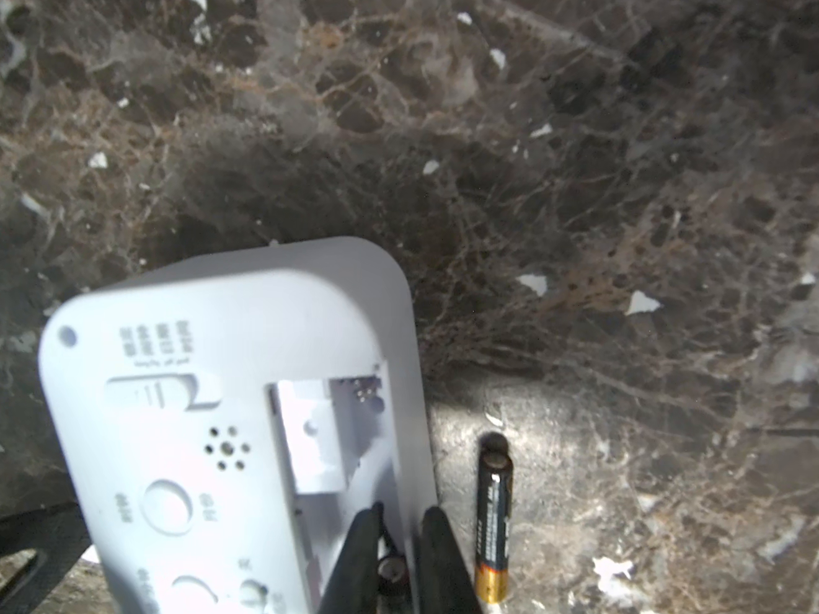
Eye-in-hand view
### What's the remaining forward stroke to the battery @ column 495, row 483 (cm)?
2.0

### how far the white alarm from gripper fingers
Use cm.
4.8

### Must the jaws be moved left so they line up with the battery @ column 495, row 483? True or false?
false

